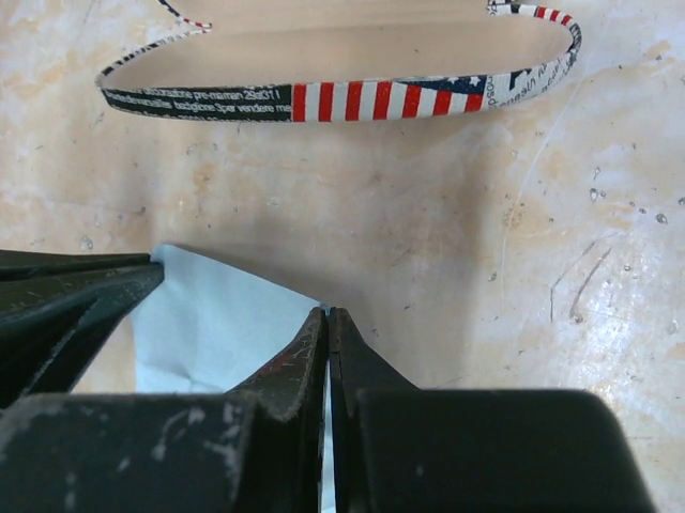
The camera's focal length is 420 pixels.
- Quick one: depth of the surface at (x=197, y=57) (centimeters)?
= 18.4
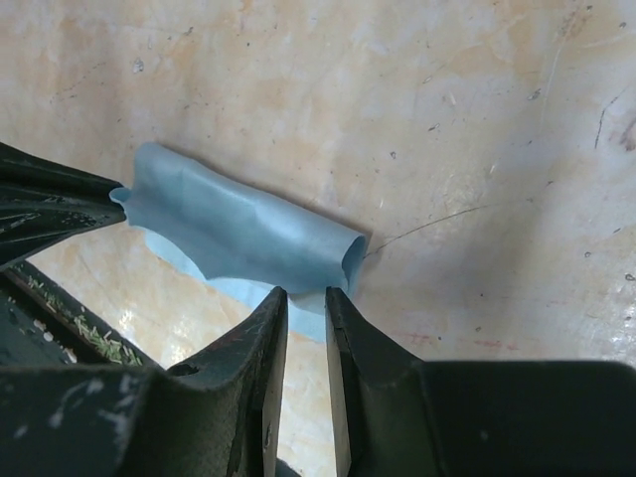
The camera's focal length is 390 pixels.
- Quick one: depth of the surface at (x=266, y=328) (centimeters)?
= 10.0
